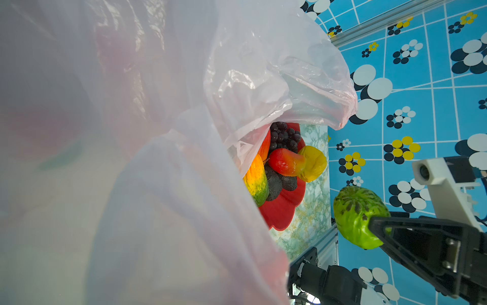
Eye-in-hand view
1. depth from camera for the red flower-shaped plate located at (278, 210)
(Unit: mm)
Approximately 390 mm.
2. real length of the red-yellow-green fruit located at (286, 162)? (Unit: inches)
Around 2.9 in, longest side.
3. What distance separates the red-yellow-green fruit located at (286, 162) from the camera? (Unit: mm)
334 mm, roughly.
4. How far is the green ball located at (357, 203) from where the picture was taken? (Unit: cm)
Maybe 22.1 cm.
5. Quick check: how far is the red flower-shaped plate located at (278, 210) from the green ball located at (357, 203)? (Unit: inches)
Around 7.8 in.
